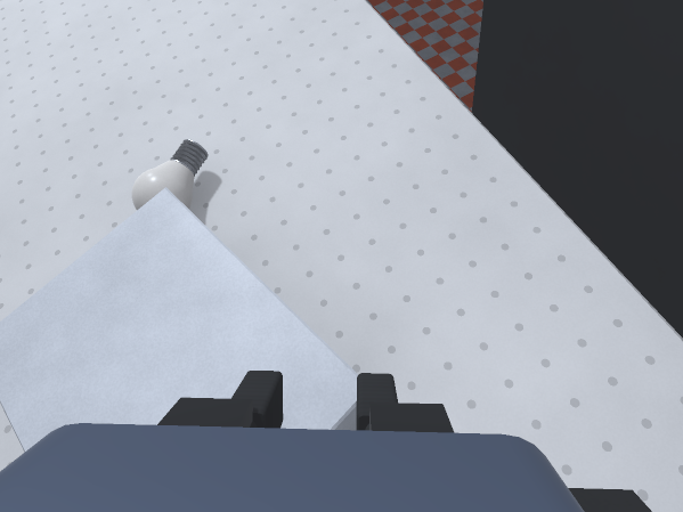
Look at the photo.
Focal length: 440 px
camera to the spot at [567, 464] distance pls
~14.3cm
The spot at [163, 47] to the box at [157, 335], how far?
~22.4cm
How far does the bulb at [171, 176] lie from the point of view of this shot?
~20.4cm
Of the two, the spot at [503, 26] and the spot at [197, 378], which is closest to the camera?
the spot at [197, 378]
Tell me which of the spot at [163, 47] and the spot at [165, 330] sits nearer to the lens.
the spot at [165, 330]
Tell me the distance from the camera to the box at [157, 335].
~14.9cm
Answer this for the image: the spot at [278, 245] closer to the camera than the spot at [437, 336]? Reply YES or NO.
NO
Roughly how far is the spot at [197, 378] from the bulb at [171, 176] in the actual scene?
~10.4cm
